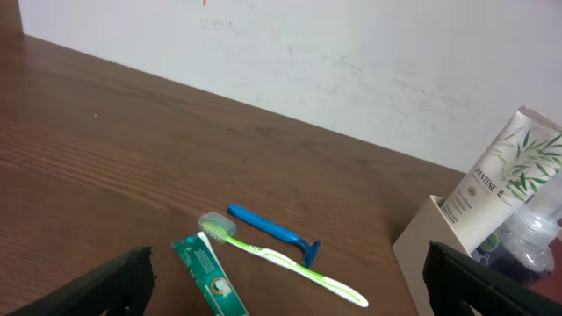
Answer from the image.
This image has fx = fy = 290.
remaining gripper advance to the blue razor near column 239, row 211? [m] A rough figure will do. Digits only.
0.20
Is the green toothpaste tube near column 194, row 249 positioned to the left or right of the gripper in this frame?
left
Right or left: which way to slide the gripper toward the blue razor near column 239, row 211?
left
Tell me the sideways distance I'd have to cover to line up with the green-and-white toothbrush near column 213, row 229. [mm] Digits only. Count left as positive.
+71
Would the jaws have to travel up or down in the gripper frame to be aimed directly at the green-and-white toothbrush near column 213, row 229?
down
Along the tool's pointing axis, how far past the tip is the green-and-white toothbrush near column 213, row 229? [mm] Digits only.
162
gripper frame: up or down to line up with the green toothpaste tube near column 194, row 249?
down
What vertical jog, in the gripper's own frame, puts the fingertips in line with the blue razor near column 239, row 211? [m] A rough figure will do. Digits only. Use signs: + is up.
-0.13
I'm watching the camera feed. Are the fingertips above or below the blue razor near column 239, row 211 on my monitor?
below
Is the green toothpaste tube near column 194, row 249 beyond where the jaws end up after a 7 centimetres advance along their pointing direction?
yep
